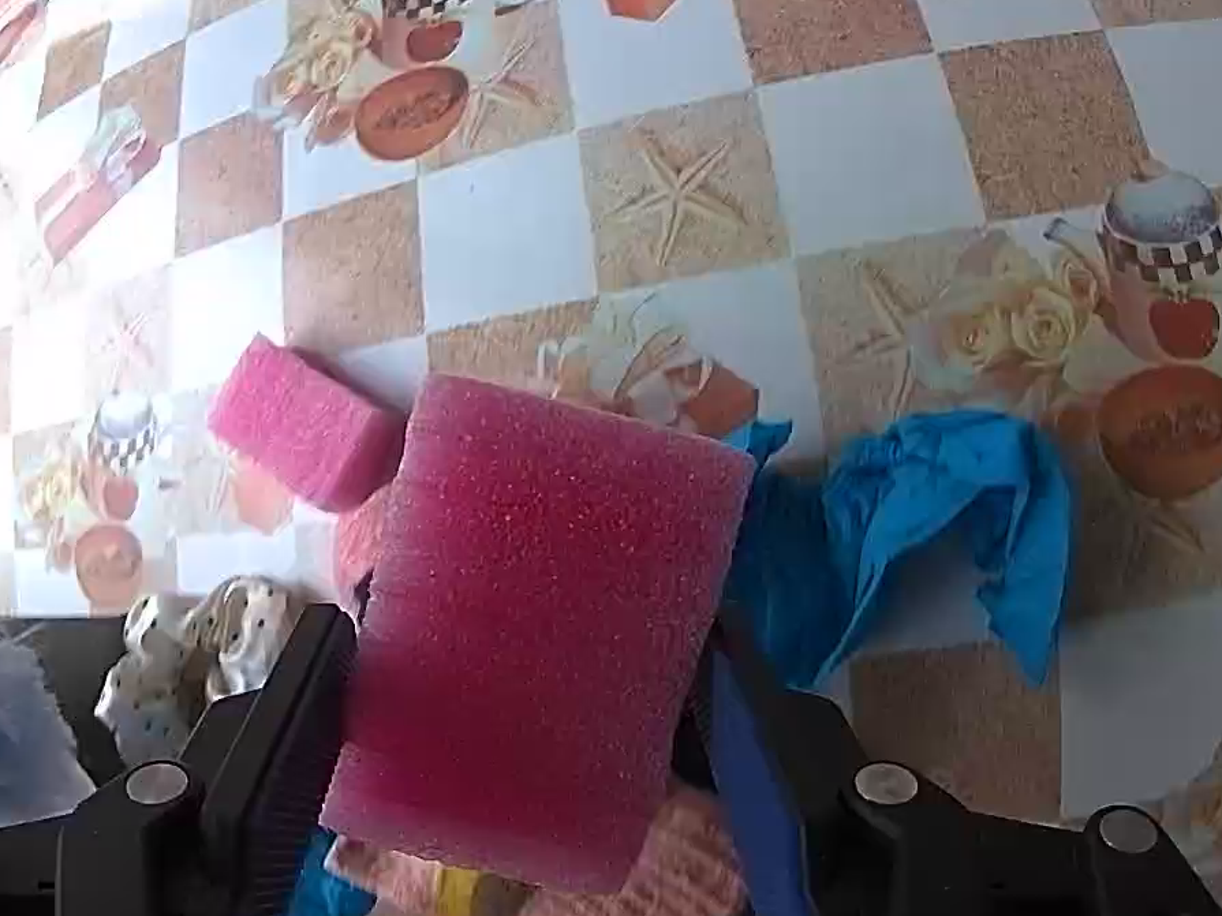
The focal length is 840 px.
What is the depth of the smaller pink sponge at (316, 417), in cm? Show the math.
Real size ~ 4.6 cm
Edge pixels: (276, 483), (342, 375)
Apparent size = sqrt((342 - 276)**2 + (483 - 375)**2) = 127 px
Distance from the camera = focal length * real size / apparent size = 840 * 4.6 / 127 = 30.4 cm
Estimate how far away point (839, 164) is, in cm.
25.2
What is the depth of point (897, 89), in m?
0.247
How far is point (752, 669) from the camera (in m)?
0.102
